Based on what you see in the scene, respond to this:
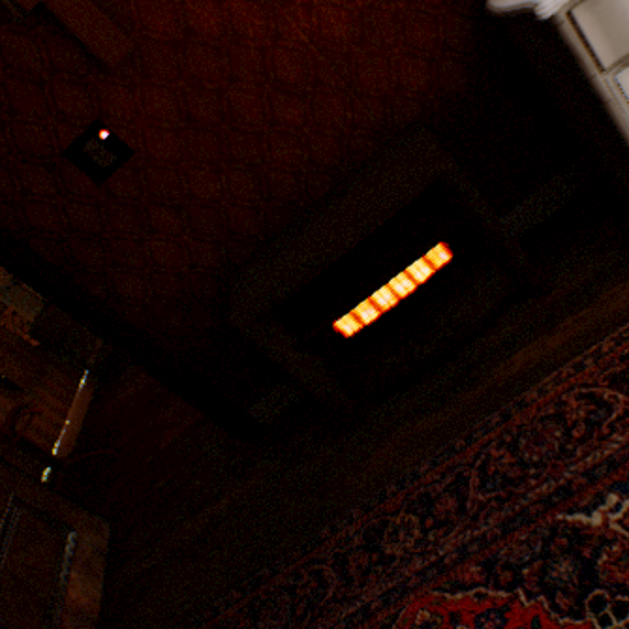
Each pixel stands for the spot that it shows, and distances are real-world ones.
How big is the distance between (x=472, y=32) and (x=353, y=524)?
7.31 ft

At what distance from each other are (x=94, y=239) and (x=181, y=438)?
6.12 feet

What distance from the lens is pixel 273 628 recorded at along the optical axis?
267cm

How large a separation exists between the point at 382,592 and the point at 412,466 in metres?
0.52

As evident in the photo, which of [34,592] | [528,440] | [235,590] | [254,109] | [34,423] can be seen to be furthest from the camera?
[34,423]

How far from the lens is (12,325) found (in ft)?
20.1

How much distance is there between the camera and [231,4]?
7.96 ft

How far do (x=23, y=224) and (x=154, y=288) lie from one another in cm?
69

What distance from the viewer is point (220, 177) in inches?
112

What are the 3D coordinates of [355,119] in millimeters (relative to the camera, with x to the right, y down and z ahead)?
(198, -934, 2738)

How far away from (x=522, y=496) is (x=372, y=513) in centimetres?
70

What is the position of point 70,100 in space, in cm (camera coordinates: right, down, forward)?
(-107, -96, 260)

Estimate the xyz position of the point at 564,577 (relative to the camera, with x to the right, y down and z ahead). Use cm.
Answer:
(78, 80, 195)

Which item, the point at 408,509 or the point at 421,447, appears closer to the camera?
the point at 408,509

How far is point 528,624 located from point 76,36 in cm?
274

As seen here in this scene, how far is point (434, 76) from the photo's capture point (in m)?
2.65

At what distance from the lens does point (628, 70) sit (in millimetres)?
1934

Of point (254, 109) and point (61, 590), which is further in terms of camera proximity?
point (61, 590)

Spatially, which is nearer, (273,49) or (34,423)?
(273,49)

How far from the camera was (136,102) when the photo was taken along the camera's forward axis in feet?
8.62

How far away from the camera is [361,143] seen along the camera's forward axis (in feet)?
9.21

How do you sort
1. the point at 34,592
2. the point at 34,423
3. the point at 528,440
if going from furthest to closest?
the point at 34,423
the point at 34,592
the point at 528,440

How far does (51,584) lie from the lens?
3.58 meters
